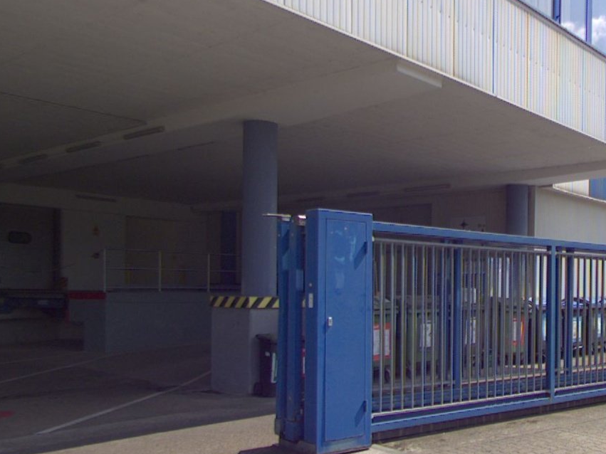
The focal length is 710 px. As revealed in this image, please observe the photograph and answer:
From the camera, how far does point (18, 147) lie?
16851mm

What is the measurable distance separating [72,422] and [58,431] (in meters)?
0.62

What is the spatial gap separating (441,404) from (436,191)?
12.5m

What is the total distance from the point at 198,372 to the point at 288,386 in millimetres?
7826

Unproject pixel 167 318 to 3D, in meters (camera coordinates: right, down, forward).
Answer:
(-3.33, 2.26, 18.82)

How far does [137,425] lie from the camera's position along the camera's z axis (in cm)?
849

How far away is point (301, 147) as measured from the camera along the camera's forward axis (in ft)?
50.5

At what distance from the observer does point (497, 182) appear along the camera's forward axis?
1727 cm

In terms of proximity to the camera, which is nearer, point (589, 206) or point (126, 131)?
point (126, 131)

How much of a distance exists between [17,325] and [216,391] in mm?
10582

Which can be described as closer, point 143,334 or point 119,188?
point 143,334

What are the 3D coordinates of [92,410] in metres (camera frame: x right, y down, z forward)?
(-2.71, 2.36, 9.89)

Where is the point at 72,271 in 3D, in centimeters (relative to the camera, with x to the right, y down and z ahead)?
(-710, 142, 2427)

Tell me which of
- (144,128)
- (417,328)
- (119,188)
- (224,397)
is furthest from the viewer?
(119,188)

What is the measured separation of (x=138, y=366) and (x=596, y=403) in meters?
9.73

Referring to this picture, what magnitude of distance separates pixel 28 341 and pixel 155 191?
5577 mm

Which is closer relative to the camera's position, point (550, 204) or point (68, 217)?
point (550, 204)

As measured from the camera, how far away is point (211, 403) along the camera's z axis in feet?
33.4

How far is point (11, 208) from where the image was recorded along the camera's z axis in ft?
78.4

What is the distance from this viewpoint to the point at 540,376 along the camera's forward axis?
26.7ft

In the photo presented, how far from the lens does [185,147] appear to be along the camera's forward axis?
47.5 ft

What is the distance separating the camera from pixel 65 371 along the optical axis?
14.6 metres

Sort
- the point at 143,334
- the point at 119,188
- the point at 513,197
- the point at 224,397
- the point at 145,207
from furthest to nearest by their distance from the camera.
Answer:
the point at 145,207, the point at 119,188, the point at 143,334, the point at 513,197, the point at 224,397
